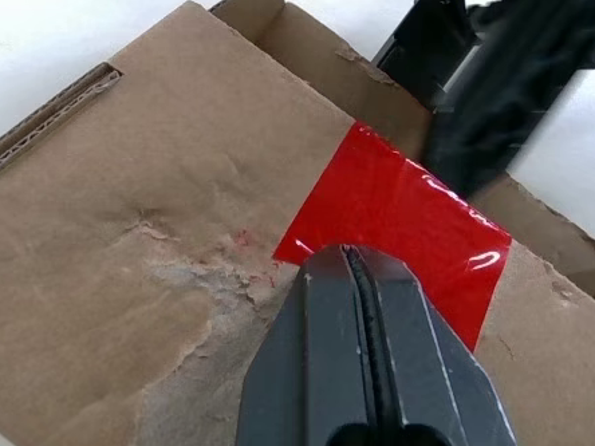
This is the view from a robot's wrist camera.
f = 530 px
Prompt: I'd like to know the distance between point (x=50, y=165) and point (x=4, y=241).
A. 1.3in
B. 0.7in
Response: B. 0.7in

Prompt: In this picture, how far from the camera is point (x=563, y=364)?
A. 4.4in
B. 2.1in
Response: A. 4.4in

Prompt: point (x=259, y=154) or point (x=4, y=241) nearer to camera
A. point (x=4, y=241)
B. point (x=259, y=154)
Response: A. point (x=4, y=241)

Prompt: Find the real distance, not the image one, between point (x=516, y=367) and point (x=259, y=154).
A. 2.8in
B. 1.7in
Response: A. 2.8in

